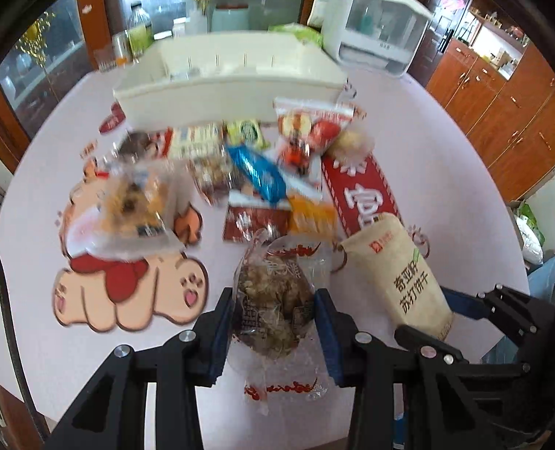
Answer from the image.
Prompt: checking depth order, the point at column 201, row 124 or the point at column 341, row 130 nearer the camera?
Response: the point at column 341, row 130

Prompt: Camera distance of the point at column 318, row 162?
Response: 25.2 centimetres

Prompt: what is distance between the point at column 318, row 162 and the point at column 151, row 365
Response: 24.6 centimetres

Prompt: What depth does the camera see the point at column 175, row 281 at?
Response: 19.5 centimetres

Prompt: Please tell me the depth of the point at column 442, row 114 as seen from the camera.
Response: 47.7 centimetres

